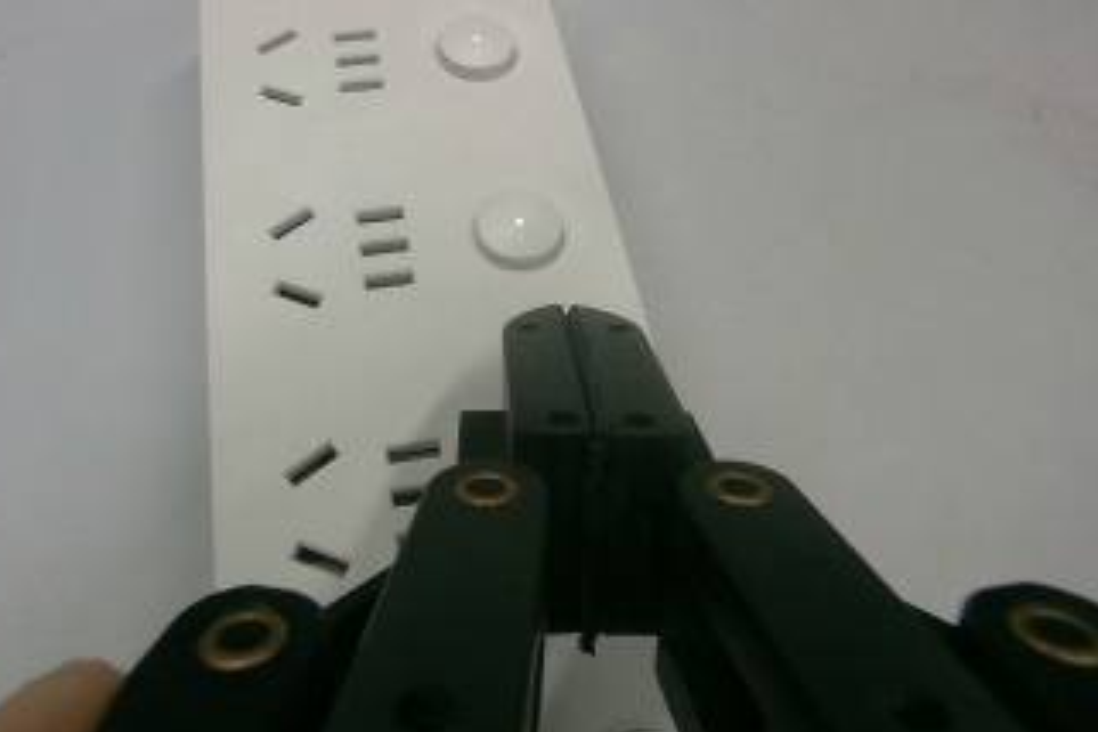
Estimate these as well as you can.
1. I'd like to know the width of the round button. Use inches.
0.6 in
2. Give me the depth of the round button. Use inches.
4.8 in
